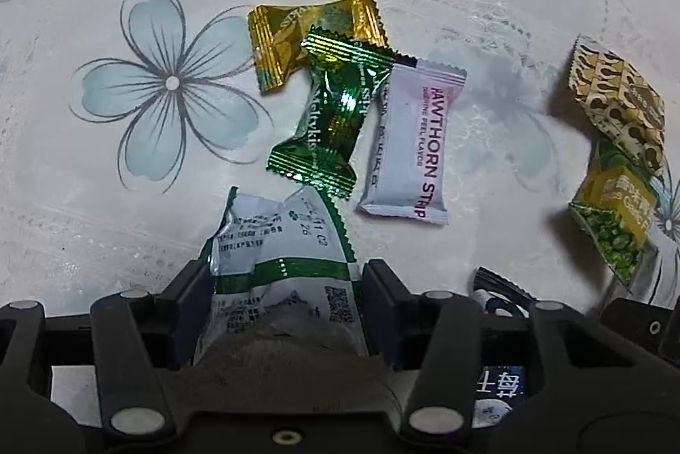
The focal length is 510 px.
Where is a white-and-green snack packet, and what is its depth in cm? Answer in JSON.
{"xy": [282, 261], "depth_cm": 14.3}
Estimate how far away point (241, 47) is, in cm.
20.0
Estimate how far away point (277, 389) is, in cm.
18.2
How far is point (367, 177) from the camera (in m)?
0.196
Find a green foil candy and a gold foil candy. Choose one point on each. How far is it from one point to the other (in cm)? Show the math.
Green foil candy: pixel (350, 71), depth: about 18.6 cm
Gold foil candy: pixel (278, 28), depth: about 19.3 cm
Offset across the image: about 3.2 cm
Depth offset = 19.3 - 18.6 = 0.7 cm
Straight-line distance = sqrt(offset across the image^2 + depth offset^2) = sqrt(3.2^2 + 0.7^2) = 3.3 cm
